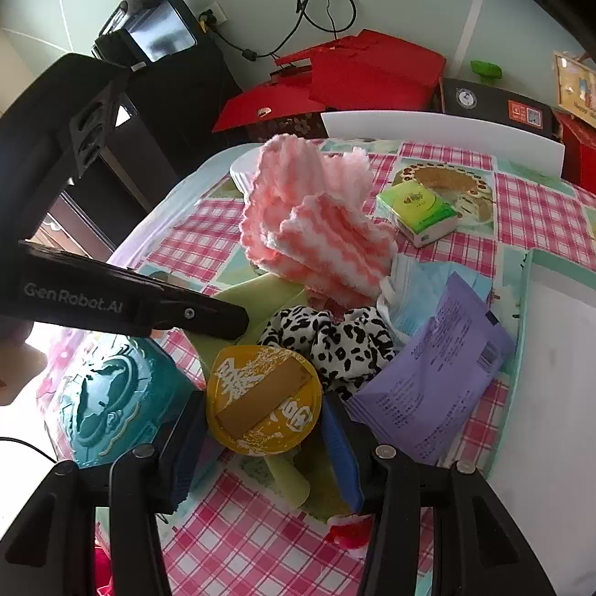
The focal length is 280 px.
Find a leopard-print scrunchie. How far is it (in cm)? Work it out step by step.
Position in the image: (329, 339)
Edge pixels: (291, 306), (380, 370)
Apparent size = √((380 − 291)² + (370 − 306)²) = 110 px
Physical size ≈ 5.5 cm
Depth = focal length × physical size ÷ apparent size = 280 × 5.5 ÷ 110 = 14.0 cm
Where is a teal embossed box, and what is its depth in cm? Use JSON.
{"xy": [109, 404], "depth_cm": 11.4}
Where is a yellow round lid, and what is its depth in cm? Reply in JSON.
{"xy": [263, 399], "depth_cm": 11.0}
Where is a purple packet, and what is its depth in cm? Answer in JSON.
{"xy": [431, 366], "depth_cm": 11.9}
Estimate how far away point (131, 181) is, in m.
0.765
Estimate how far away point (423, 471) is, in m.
0.067
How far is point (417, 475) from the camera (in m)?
0.061
